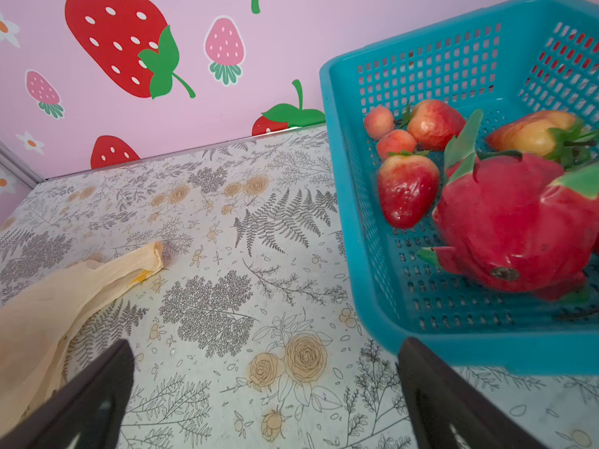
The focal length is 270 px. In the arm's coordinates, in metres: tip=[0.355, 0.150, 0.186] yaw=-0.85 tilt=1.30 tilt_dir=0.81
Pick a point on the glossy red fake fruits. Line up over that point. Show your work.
Glossy red fake fruits: at (505, 223)
Spot straight below the gripper: (337, 437)
Gap right in the picture: about 0.140 m
Gap up in the picture: about 0.083 m
Picture right, in the arm's axes = (cos(yaw), sin(yaw)) = (cos(-0.85), sin(-0.85)) = (0.660, -0.751)
Picture up, in the arm's axes = (-sin(yaw), cos(yaw)) = (0.751, 0.660)
Move = gap right * picture right + gap up * picture up = 0.140 * (0.660, -0.751) + 0.083 * (0.751, 0.660) = (0.155, -0.050) m
New position = tip + move = (0.355, 0.150) + (0.155, -0.050) = (0.510, 0.100) m
Length of the move = sqrt(0.155^2 + (-0.050)^2) = 0.163 m
Lined up already (within 0.02 m)? 0.163 >= 0.02, so no
